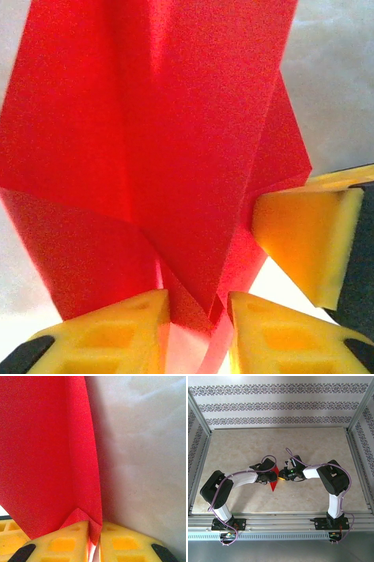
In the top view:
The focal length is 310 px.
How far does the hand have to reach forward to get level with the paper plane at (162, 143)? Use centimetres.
2.1 cm.
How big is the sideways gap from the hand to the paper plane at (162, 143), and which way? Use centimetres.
It comes to 1.1 cm left.
